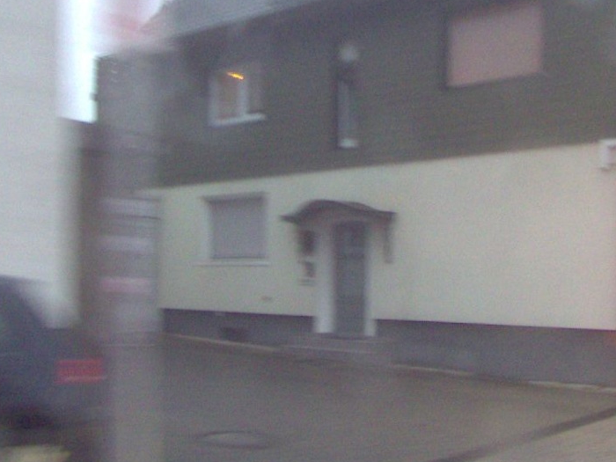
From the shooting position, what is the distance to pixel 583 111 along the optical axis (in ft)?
42.5

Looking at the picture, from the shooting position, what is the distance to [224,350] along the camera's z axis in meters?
15.9

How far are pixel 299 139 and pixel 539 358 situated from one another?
19.8 ft

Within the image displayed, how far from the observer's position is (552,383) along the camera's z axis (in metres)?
12.6

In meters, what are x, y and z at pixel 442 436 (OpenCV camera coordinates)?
(1.25, 1.85, 8.12)

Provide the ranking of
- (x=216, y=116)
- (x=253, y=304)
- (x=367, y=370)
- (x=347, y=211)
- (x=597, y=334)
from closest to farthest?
(x=597, y=334), (x=367, y=370), (x=347, y=211), (x=253, y=304), (x=216, y=116)

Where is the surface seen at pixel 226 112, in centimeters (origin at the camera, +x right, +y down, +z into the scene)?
(-172, -239, 1849)

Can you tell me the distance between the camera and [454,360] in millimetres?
14280

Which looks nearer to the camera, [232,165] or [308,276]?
[308,276]

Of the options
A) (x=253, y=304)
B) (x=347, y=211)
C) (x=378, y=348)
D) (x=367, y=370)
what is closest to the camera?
(x=367, y=370)

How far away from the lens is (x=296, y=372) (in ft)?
43.7

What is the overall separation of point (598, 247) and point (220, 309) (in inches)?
315

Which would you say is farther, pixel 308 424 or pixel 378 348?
pixel 378 348

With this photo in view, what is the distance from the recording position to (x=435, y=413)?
9465 mm

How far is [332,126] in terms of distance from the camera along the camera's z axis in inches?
632

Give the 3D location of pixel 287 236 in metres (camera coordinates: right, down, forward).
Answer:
(-0.41, 0.10, 16.73)

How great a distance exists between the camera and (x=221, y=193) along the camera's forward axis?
18021mm

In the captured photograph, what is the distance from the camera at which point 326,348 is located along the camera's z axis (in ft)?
49.9

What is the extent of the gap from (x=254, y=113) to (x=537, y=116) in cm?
636

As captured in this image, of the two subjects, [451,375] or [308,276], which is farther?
[308,276]

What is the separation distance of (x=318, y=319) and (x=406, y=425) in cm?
757

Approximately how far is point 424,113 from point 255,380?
541 cm

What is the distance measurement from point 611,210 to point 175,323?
976 centimetres
